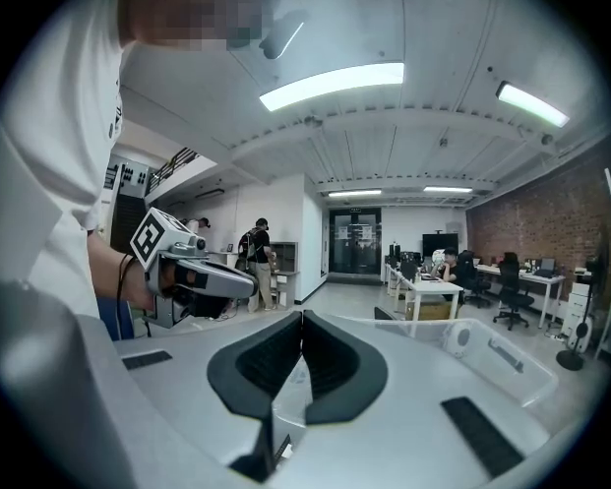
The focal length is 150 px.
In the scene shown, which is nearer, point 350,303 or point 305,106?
point 305,106

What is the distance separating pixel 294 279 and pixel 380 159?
9.523 feet

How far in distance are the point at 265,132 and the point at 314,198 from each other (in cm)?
206.6

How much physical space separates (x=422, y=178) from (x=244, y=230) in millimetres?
4555

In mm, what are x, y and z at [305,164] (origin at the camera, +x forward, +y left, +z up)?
(2800, 1, 1630)

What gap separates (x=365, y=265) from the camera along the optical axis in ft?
15.453

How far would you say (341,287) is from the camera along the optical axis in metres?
4.259

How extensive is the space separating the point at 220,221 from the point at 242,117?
3.103 m

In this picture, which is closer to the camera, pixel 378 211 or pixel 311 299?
pixel 311 299

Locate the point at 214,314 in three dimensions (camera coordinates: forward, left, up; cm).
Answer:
(20.6, 14.4, -11.3)

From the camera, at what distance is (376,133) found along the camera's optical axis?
1.728 m

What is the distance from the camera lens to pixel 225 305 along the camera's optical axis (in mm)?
206

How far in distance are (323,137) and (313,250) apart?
8.131 feet

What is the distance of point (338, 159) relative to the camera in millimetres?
2576

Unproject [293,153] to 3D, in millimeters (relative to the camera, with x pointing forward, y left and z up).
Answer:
(2417, 215, 1637)

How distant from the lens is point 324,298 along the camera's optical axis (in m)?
3.419

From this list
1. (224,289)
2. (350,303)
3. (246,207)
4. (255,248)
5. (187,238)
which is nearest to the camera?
(224,289)

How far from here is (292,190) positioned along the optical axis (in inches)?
124.55

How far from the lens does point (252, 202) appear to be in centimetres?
355.1

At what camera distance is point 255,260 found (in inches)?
93.56

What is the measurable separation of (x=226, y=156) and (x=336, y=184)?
2582 mm

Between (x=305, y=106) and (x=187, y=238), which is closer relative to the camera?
(x=187, y=238)

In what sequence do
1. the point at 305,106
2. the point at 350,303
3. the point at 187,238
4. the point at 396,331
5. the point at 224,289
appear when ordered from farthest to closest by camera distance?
the point at 350,303 → the point at 305,106 → the point at 396,331 → the point at 187,238 → the point at 224,289
